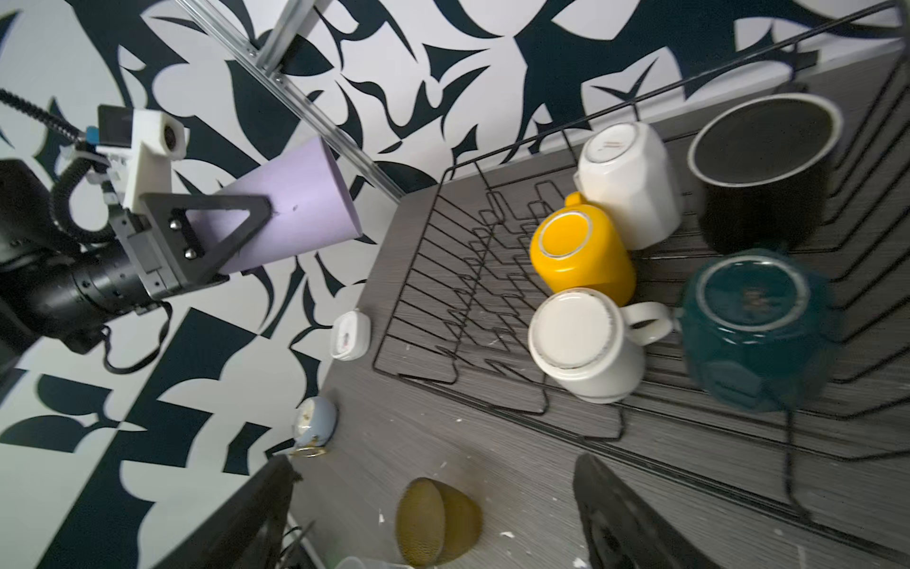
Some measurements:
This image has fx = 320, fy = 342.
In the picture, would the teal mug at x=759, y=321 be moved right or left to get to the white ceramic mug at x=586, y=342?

Left.

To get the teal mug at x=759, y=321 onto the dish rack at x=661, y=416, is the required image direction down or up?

Down.

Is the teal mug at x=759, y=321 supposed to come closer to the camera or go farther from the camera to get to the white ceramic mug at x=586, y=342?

Farther.

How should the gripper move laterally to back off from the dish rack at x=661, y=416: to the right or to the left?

Left.

